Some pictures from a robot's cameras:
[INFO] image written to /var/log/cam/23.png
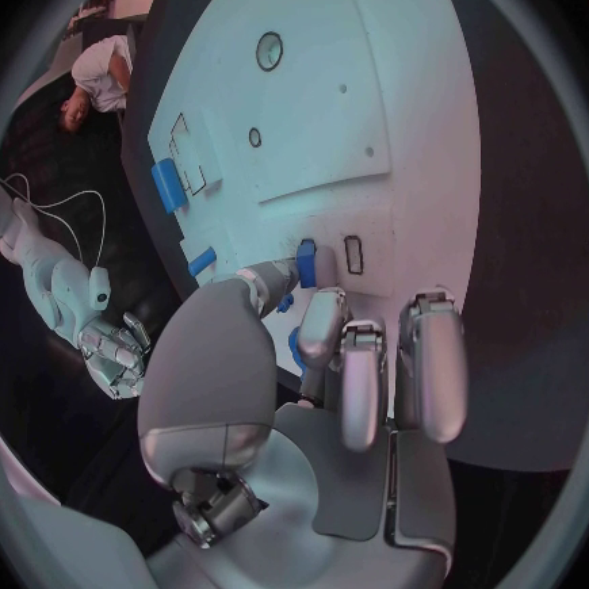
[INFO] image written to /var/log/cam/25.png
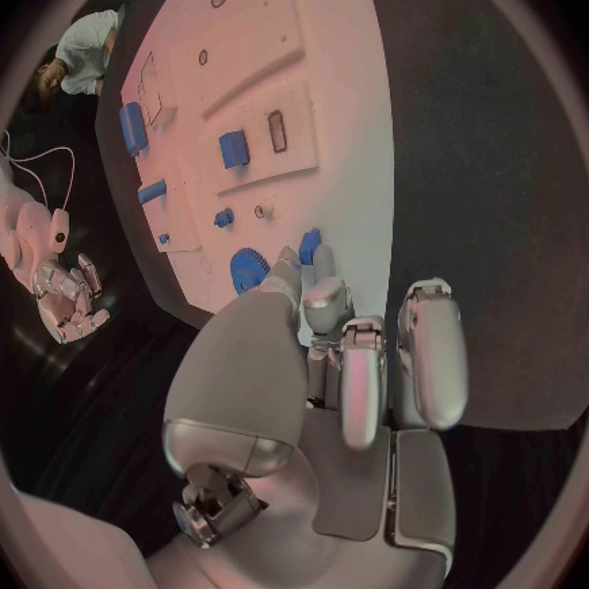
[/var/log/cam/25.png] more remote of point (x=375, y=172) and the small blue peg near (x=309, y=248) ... the small blue peg near (x=309, y=248)
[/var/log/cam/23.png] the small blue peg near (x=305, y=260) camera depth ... 0.13 meters
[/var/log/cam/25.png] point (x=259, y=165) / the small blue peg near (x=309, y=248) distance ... 0.07 meters
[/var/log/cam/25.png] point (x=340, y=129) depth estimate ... 0.10 meters
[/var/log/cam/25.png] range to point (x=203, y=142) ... 0.15 meters
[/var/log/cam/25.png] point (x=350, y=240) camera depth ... 0.14 meters
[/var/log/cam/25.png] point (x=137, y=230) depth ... 0.36 meters
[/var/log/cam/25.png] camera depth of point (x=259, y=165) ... 0.14 meters
